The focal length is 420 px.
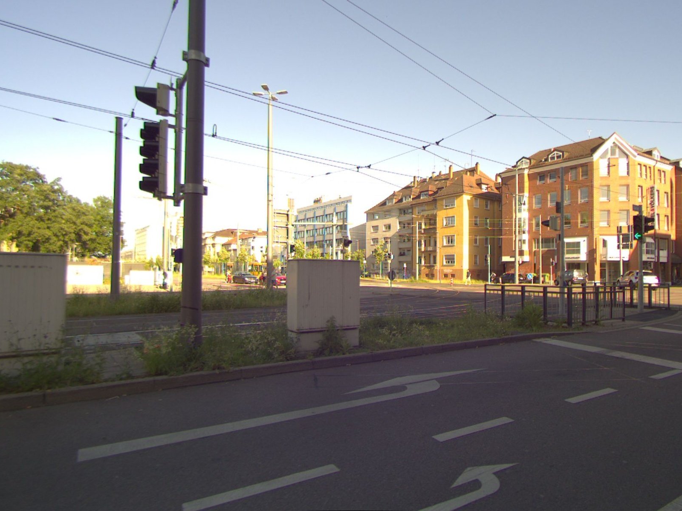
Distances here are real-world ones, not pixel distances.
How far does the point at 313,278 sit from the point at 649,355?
543 cm

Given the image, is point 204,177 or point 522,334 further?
point 522,334

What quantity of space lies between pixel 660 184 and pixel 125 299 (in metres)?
70.9

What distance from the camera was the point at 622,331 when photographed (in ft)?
28.3

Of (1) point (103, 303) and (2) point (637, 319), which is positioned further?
(1) point (103, 303)

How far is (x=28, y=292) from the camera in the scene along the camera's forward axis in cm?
476

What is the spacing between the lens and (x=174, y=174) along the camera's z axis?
580 centimetres

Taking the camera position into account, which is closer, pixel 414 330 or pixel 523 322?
pixel 414 330

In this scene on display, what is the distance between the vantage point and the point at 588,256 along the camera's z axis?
55956 millimetres

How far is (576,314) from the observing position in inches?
402

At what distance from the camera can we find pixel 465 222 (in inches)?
2871

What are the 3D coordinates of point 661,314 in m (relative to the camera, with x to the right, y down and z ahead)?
(9.15, 1.62, 11.63)

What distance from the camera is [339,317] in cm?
676

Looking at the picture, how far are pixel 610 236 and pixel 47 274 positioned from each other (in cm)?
6384

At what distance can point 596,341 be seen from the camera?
24.1 feet

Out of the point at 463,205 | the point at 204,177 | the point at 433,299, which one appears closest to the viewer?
the point at 204,177

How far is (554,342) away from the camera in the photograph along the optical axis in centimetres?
724

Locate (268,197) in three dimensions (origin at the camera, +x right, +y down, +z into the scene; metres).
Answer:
(-5.33, -4.11, 31.27)

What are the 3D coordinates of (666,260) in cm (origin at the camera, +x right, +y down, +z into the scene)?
(5283, 85, 6602)

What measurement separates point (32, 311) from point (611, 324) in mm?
10652

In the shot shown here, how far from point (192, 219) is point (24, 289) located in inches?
79.5

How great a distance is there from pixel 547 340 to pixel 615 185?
59522mm

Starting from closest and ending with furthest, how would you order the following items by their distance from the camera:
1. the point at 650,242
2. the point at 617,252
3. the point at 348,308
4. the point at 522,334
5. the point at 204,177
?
the point at 204,177, the point at 348,308, the point at 522,334, the point at 617,252, the point at 650,242
